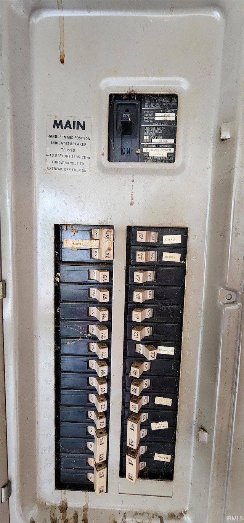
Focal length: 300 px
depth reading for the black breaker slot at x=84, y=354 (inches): 16.5
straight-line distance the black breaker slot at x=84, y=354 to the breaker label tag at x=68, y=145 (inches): 11.3
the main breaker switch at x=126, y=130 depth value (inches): 15.1
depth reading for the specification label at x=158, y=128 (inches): 15.0
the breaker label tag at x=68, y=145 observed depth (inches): 15.1
